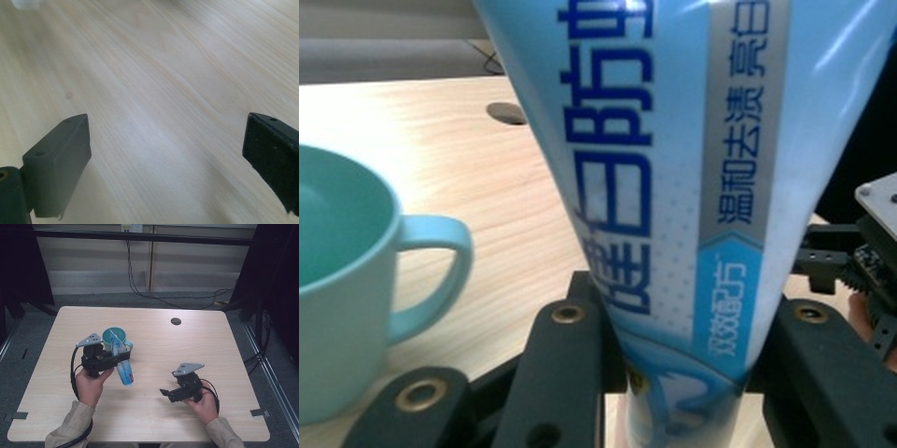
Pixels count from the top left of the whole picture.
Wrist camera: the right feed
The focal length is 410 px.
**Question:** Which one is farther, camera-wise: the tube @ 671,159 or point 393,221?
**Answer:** point 393,221

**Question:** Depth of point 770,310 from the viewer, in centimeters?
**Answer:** 6.4 centimeters

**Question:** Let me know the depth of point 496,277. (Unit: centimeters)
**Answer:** 28.2 centimeters

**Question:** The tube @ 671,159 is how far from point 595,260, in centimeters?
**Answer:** 2.1 centimeters

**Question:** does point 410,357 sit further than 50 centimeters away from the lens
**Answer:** no

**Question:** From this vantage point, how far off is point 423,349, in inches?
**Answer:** 9.1 inches

